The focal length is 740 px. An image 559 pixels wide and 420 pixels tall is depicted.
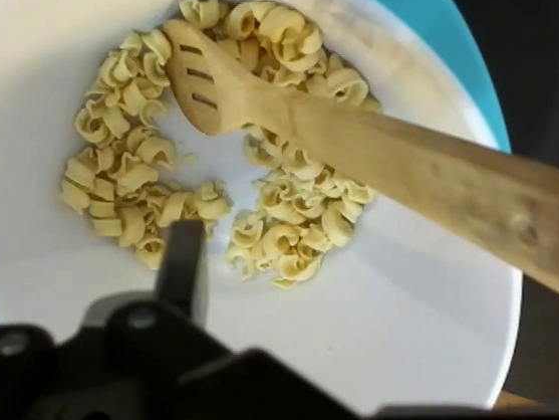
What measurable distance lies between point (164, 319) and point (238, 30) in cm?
23.3

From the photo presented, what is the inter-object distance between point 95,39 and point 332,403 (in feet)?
0.954

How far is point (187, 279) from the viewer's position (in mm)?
131

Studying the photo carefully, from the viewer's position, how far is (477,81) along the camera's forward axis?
228 millimetres

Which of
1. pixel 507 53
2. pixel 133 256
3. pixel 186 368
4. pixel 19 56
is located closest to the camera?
pixel 186 368

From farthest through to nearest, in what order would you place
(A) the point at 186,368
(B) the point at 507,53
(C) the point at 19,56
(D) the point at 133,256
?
(D) the point at 133,256, (B) the point at 507,53, (C) the point at 19,56, (A) the point at 186,368

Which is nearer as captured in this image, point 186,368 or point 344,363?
point 186,368

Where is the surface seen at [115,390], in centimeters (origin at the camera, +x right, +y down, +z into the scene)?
(-2.5, 2.7, 11.3)

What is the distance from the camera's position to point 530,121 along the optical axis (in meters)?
0.397

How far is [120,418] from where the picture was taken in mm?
117

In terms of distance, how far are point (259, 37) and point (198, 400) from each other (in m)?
0.258

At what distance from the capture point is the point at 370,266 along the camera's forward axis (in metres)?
0.354

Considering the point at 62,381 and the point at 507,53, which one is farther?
the point at 507,53

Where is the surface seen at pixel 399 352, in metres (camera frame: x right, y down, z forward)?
(0.052, 0.062, 0.323)

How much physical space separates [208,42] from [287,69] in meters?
0.040

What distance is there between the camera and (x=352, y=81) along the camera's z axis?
0.339m

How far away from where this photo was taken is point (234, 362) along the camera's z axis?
9.8 centimetres

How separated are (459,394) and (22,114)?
236 millimetres

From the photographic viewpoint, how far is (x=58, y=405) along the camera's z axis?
0.362ft

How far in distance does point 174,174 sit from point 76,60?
81mm

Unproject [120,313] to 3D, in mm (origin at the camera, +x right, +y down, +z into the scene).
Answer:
(-25, 16, 116)

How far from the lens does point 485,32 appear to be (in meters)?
0.377

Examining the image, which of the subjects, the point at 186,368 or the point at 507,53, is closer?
the point at 186,368
